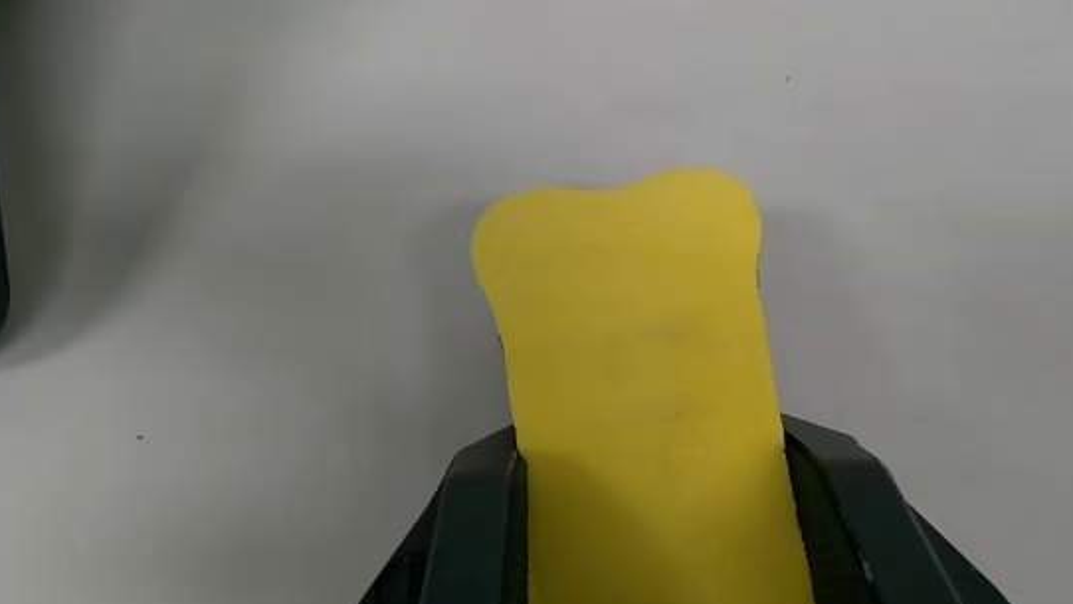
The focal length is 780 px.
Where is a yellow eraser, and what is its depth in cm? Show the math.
Position in the image: (670, 597)
Edge pixels: (527, 474), (783, 441)
Apparent size = √((783 − 527)² + (474 − 441)²) = 258 px
Actual size ≈ 2.8 cm
Depth = focal length × actual size ÷ apparent size = 780 × 2.8 ÷ 258 = 8.5 cm
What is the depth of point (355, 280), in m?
0.110
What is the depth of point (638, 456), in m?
0.085
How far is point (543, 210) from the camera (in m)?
0.097
